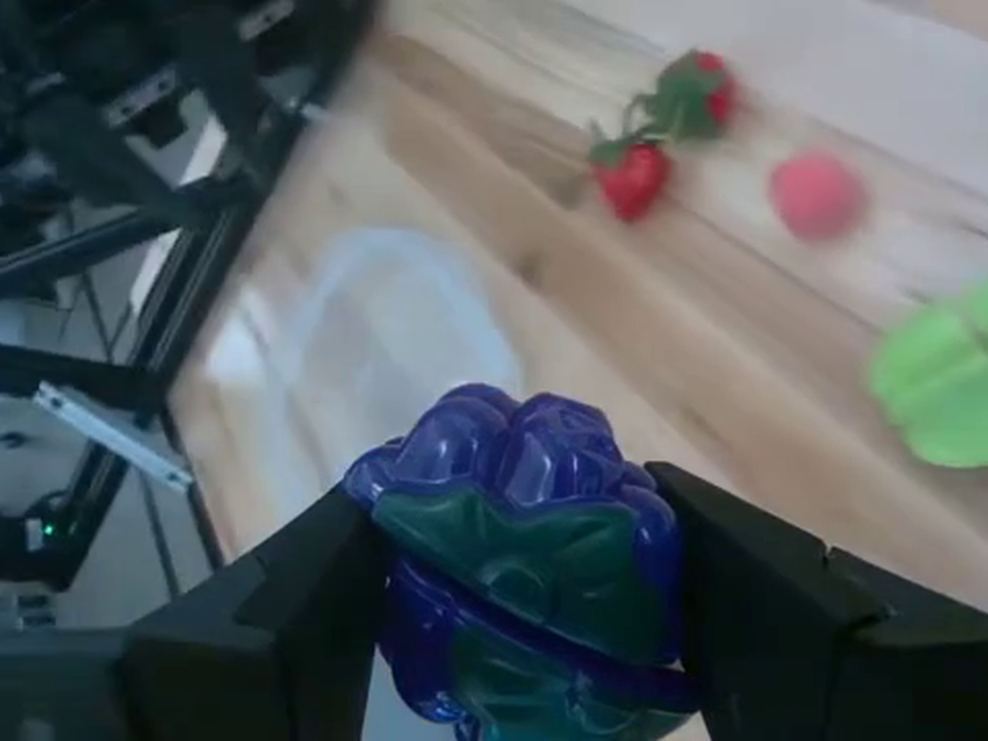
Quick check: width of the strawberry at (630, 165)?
About 4 centimeters
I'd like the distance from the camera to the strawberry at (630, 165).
About 29 centimeters
